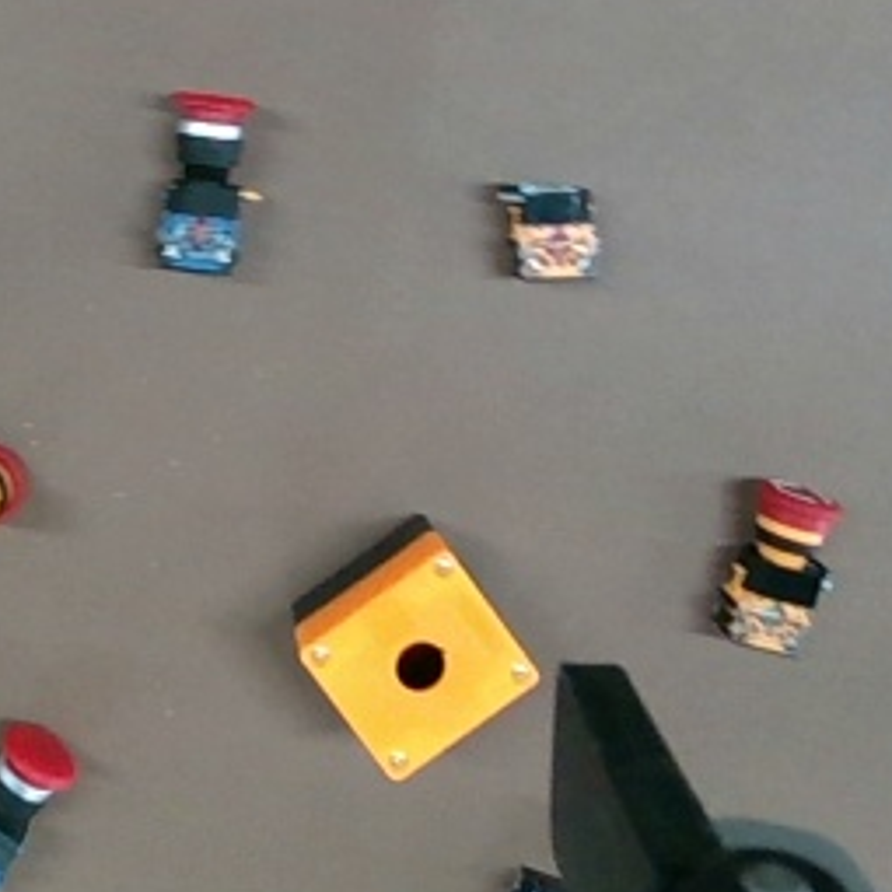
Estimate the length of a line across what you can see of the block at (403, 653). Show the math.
True size ≈ 7.8 cm
Opposite edges: (333, 705), (482, 595)
Apparent size = sqrt((482 - 333)^2 + (705 - 595)^2) = 185 px
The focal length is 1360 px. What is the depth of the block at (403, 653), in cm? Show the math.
Depth = focal length * true size / apparent size = 1360 * 7.8 / 185 = 57.3 cm
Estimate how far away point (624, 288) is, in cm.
63.4
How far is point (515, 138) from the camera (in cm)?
62.8
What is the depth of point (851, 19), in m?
0.633
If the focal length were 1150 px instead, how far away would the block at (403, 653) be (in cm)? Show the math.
Depth = focal length * true size / apparent size = 1150 * 7.8 / 185 = 48.5 cm
